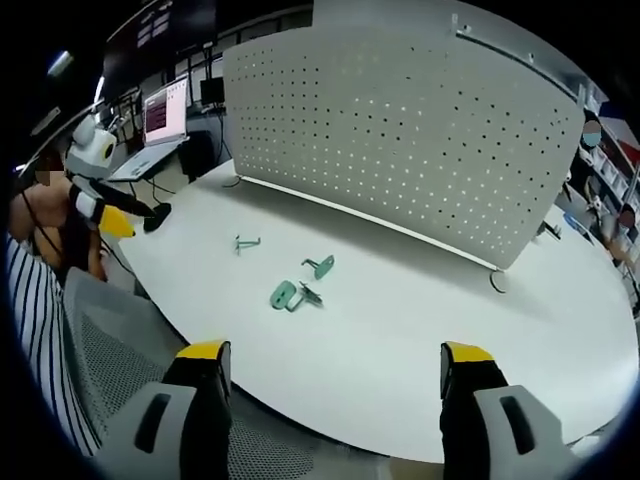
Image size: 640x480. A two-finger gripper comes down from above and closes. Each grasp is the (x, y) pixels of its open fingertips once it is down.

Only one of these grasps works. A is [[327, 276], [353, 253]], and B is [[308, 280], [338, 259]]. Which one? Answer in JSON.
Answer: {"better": "B", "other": "slips"}

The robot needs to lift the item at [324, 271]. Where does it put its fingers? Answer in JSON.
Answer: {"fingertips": [[313, 266], [336, 272]]}

